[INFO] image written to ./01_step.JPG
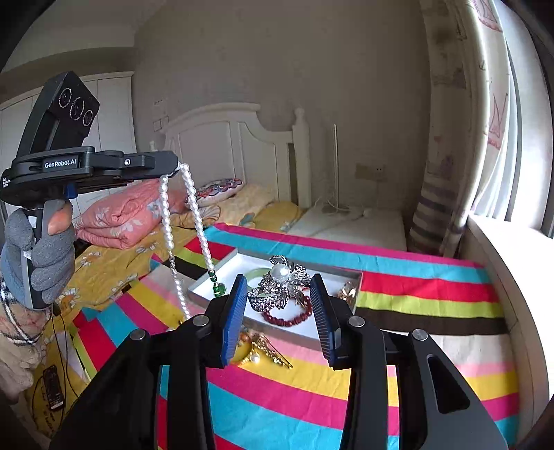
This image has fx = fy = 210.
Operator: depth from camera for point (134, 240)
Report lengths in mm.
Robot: 987mm
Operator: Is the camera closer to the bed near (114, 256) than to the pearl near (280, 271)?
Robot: No
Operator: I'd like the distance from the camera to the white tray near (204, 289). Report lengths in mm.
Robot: 406mm
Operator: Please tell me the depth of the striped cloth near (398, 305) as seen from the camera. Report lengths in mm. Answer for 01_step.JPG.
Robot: 322mm
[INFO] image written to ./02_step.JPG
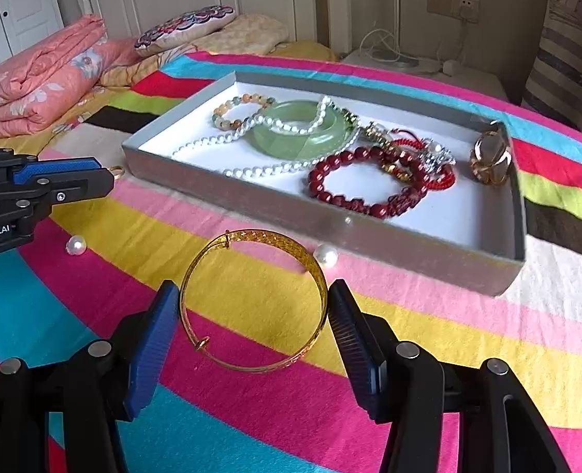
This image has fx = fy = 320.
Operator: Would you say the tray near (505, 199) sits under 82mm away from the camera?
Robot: No
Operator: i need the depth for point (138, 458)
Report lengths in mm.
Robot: 108mm
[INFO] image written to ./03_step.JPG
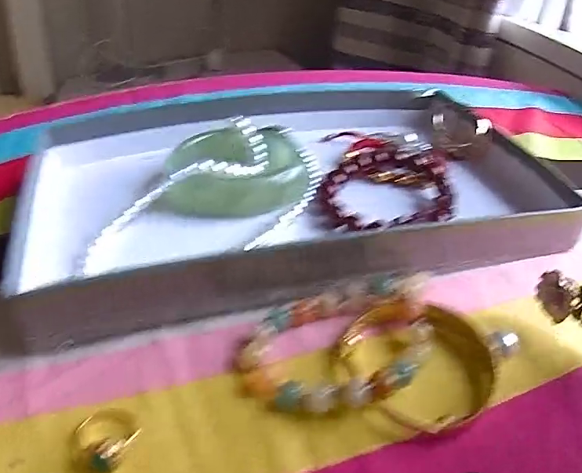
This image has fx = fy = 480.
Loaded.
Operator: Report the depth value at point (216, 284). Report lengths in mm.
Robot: 182mm
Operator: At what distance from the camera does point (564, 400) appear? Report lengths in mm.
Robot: 167mm
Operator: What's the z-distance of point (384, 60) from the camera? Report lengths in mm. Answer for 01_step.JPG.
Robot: 740mm
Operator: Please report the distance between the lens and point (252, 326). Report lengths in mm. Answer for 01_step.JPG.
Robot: 314mm
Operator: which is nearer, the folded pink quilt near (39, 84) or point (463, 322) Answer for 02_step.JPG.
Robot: Point (463, 322)
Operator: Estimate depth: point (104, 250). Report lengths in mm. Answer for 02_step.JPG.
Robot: 193mm
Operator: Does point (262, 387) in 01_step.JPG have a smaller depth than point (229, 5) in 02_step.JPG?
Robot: Yes
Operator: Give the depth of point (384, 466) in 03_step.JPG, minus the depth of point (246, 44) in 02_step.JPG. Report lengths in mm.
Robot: -700mm
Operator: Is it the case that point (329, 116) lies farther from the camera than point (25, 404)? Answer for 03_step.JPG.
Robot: Yes
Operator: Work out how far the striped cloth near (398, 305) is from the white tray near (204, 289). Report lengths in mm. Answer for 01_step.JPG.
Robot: 374mm
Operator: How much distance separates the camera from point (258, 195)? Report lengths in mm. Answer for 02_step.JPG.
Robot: 186mm
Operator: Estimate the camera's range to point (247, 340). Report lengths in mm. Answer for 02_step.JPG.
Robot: 151mm
